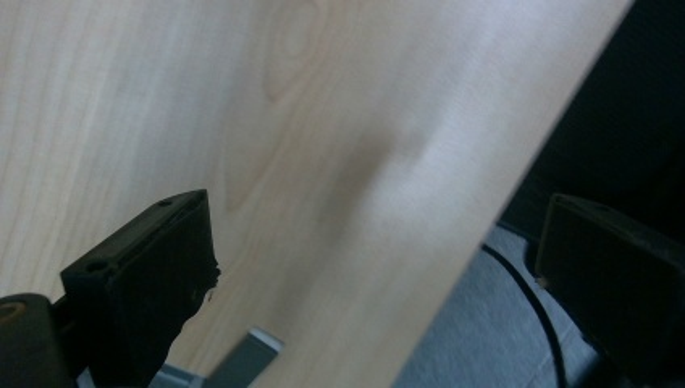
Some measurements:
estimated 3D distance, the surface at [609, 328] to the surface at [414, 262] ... 10.9cm
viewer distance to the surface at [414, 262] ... 18.1cm
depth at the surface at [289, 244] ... 17.6cm
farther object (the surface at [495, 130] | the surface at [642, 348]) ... The surface at [495, 130]
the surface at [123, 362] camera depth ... 6.2cm
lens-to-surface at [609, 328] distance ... 7.3cm
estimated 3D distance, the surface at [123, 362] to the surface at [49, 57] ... 15.6cm
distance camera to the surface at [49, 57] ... 15.2cm
